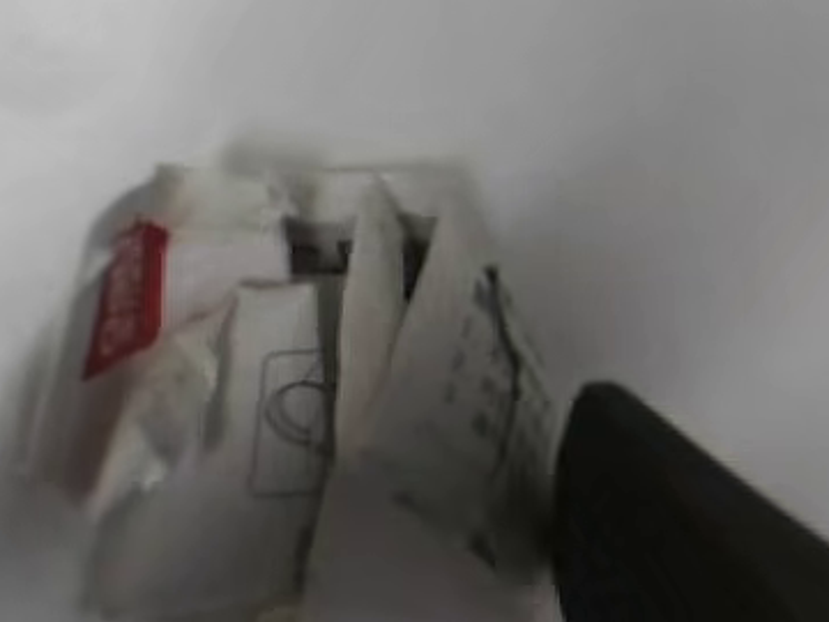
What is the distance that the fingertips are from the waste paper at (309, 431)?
roughly 1.4 cm
